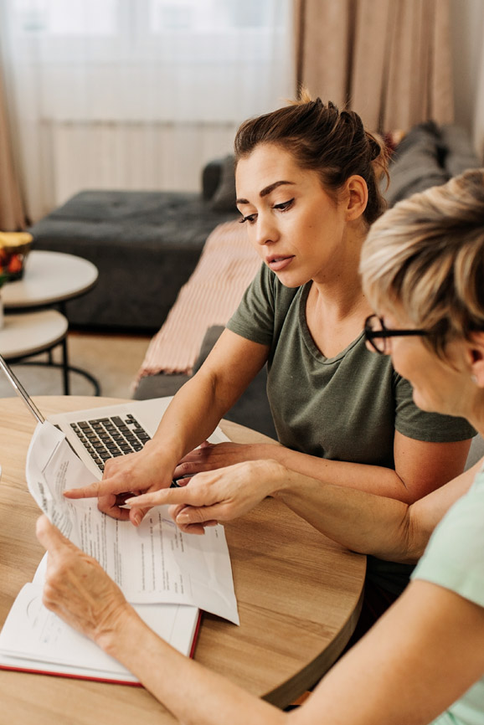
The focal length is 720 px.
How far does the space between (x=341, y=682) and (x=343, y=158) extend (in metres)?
0.81

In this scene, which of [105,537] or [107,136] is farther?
[107,136]

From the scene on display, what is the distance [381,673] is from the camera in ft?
2.21

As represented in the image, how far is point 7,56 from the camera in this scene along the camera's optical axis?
481 cm

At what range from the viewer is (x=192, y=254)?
337 centimetres

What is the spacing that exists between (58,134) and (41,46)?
564 mm

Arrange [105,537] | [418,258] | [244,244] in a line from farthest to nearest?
[244,244], [105,537], [418,258]

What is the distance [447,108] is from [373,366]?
3.82 meters

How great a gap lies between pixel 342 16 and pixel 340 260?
365 cm

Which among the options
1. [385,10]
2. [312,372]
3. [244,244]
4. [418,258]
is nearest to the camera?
[418,258]

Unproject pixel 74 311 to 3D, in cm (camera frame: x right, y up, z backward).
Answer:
(-81, 25, -347)

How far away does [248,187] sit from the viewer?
1.17 meters

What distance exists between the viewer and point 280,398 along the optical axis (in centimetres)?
131

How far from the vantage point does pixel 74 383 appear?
3025 millimetres

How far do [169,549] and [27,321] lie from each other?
180 centimetres

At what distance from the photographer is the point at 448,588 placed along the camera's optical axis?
0.67m

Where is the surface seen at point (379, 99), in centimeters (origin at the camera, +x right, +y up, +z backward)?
(87, 166, -451)

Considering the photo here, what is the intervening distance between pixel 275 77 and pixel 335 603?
169 inches

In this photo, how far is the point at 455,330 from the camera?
71 cm

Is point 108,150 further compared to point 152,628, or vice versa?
point 108,150

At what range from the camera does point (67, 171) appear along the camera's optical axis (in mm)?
5078

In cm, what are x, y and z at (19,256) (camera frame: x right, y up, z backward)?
(-84, 40, -269)

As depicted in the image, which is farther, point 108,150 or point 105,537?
point 108,150
